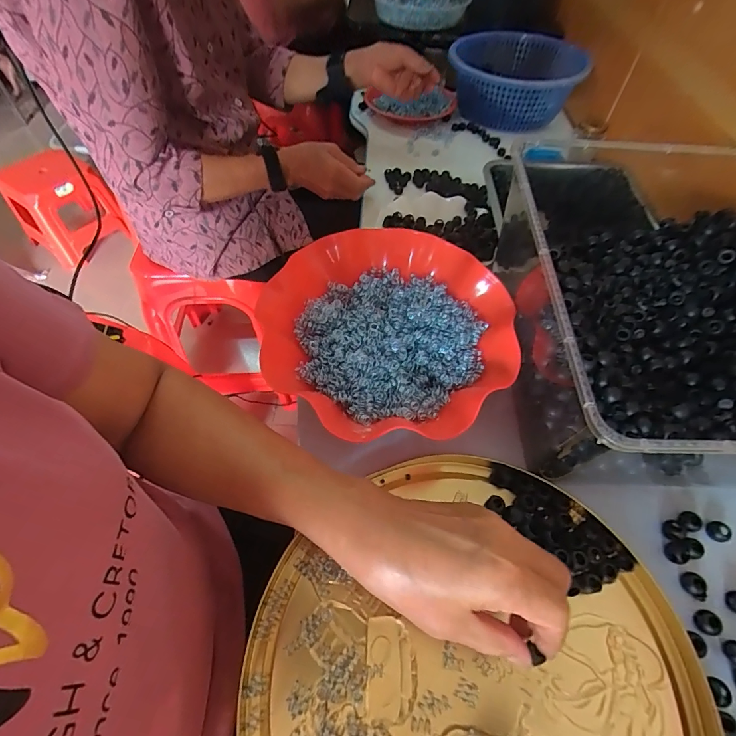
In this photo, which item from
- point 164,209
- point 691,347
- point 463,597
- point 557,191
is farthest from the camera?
point 557,191

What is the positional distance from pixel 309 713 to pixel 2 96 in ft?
9.534

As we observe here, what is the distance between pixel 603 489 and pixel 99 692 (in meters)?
0.368

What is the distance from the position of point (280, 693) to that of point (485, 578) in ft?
0.543

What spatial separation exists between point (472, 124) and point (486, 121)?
0.030m

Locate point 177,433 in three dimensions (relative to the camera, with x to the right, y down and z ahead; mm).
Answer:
(-137, 47, 286)

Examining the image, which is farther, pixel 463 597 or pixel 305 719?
pixel 305 719

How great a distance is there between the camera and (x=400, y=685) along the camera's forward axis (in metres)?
0.264

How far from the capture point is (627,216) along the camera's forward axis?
24.36 inches

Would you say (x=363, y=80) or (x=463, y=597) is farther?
(x=363, y=80)

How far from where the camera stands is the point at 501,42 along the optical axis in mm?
921

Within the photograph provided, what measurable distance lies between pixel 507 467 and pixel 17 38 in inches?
29.11

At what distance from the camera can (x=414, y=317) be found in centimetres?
38.2

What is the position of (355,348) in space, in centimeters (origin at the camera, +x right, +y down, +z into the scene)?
(-1.1, -1.8, 36.1)

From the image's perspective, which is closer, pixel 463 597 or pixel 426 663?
pixel 463 597

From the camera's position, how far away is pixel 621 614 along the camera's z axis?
29.0 cm

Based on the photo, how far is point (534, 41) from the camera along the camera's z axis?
0.866 meters

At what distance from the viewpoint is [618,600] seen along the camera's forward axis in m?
0.294

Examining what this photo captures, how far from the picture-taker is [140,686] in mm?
212

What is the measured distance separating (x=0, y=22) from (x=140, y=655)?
698mm

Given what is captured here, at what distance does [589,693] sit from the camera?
264mm

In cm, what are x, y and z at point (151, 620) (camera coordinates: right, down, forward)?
(-12.2, 14.2, 22.3)

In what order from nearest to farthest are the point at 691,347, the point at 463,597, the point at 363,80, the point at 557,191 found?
the point at 463,597
the point at 691,347
the point at 557,191
the point at 363,80
